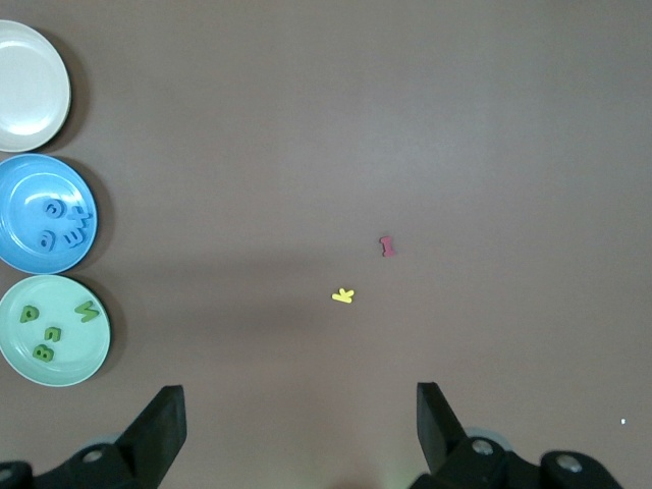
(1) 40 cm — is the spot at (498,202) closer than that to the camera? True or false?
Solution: False
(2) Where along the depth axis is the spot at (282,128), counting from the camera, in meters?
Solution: About 0.631 m from the camera.
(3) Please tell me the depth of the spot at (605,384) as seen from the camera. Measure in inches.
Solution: Roughly 26.1 in from the viewpoint.
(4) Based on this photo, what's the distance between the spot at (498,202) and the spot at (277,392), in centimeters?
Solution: 49.1 cm or so.
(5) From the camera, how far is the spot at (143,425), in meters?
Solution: 0.118 m from the camera.
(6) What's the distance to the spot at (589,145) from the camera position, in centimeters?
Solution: Looks like 61.5 cm.
